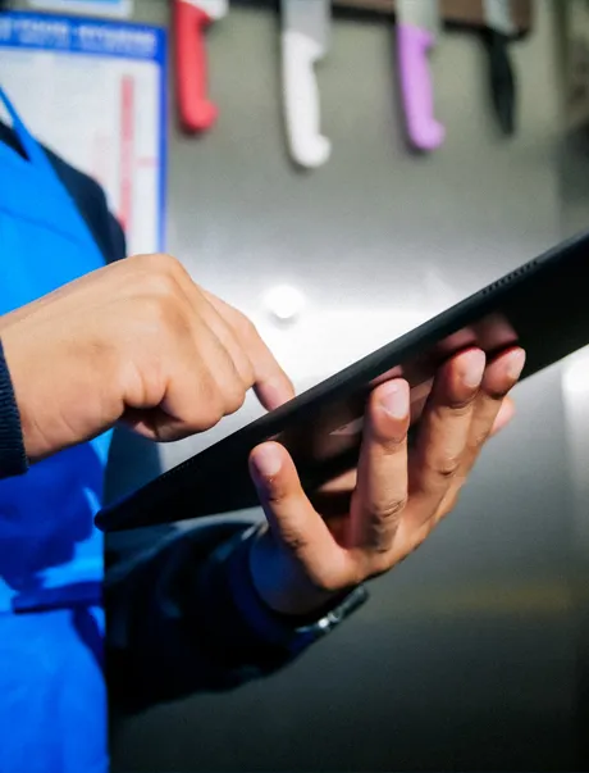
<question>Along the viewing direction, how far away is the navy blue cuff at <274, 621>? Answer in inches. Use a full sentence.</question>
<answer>The depth of the navy blue cuff at <274, 621> is 18.1 inches.</answer>
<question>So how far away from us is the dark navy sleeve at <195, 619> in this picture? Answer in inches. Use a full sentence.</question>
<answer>Measured from the camera, the dark navy sleeve at <195, 619> is 19.4 inches away.</answer>
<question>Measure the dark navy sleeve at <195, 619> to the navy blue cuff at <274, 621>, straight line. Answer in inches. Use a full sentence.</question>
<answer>In the real scene, the dark navy sleeve at <195, 619> and the navy blue cuff at <274, 621> are separated by 2.0 inches, point to point.</answer>
